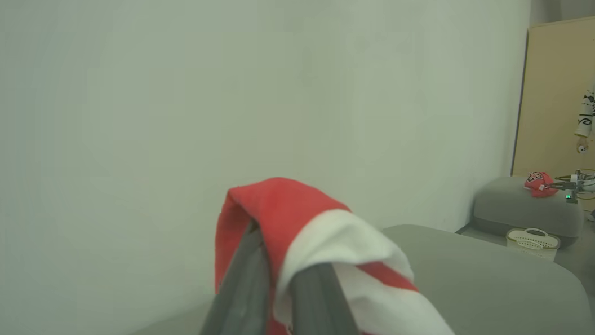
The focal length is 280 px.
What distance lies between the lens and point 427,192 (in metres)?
1.122

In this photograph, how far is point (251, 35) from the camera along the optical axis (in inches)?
20.92

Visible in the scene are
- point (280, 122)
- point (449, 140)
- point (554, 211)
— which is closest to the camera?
point (280, 122)

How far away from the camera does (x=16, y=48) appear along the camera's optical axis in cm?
31.6

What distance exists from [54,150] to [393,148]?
84.1cm

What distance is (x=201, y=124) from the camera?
0.486 m

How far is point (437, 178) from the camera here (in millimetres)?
1160

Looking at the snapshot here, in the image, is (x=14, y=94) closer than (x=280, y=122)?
Yes

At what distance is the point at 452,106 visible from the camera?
1.154 m

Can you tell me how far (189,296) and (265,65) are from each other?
0.476 meters

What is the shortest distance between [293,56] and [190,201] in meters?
0.371

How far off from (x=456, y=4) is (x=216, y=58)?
41.22 inches

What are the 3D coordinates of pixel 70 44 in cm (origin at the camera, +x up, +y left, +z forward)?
(16.1, 29.8, 35.2)

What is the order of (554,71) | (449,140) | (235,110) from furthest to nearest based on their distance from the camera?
1. (554,71)
2. (449,140)
3. (235,110)

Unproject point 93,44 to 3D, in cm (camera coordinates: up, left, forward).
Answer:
(16.8, 27.8, 36.9)

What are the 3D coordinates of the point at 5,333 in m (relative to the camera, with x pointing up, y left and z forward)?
(-0.224, 0.398, 0.328)

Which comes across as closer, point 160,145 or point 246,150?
point 160,145

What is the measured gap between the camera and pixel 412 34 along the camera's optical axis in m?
0.899

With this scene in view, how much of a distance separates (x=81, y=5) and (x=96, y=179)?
23.4cm

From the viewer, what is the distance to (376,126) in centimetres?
83.2

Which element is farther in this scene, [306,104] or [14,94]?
[306,104]

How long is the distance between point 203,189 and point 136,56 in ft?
0.771

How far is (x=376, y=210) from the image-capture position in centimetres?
88.7
